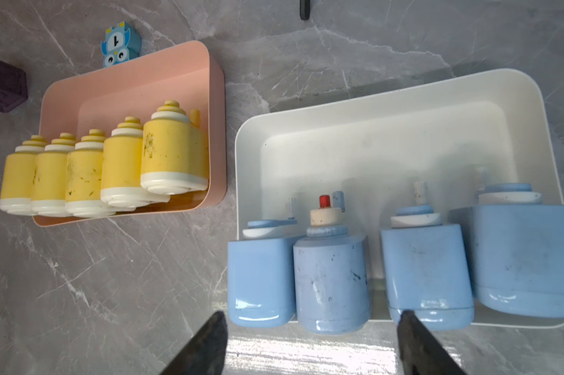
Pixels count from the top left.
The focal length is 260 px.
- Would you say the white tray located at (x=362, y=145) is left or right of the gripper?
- I'm going with right.
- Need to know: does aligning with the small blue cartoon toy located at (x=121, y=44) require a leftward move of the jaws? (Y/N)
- Y.
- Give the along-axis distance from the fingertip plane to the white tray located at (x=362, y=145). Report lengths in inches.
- The white tray located at (x=362, y=145) is 7.7 inches ahead.
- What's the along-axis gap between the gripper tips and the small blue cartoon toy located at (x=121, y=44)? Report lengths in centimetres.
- The small blue cartoon toy located at (x=121, y=44) is 34.0 centimetres ahead.
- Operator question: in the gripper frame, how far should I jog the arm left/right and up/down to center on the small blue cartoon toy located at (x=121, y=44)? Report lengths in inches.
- To center the small blue cartoon toy located at (x=121, y=44) on the tool axis, the gripper moves 10.8 inches left and 3.4 inches up.
